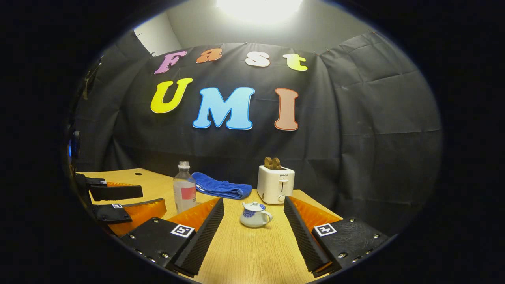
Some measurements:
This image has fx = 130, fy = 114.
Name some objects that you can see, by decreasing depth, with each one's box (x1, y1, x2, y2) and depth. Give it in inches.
- blue letter M: [193, 87, 255, 130]; 27.7 in
- yellow letter U: [151, 78, 193, 113]; 25.0 in
- blue towel: [192, 172, 252, 199]; 23.6 in
- white toaster: [257, 165, 295, 204]; 18.6 in
- white blue teapot: [240, 202, 273, 228]; 11.8 in
- clear plastic bottle: [173, 161, 196, 214]; 9.9 in

